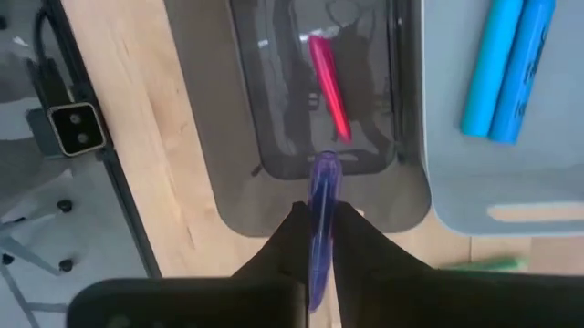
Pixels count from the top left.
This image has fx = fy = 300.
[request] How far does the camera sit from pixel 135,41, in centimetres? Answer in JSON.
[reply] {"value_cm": 25.8}
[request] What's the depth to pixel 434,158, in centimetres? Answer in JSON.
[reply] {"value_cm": 24.3}
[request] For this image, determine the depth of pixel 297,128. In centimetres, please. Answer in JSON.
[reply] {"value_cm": 25.6}
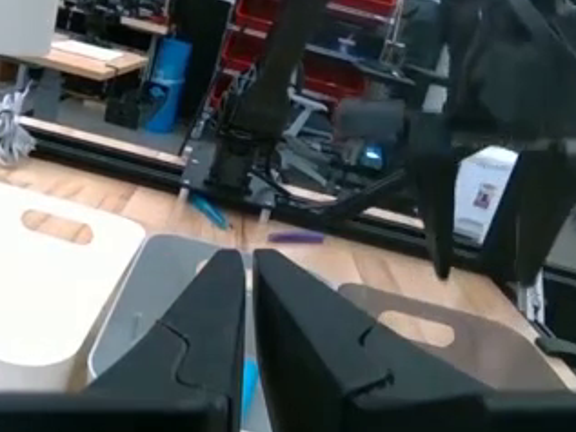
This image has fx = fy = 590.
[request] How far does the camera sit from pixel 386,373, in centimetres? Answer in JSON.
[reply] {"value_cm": 6.6}
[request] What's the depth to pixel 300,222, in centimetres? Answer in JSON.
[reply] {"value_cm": 78.2}
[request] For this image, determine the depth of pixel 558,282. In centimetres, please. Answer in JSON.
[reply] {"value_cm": 81.8}
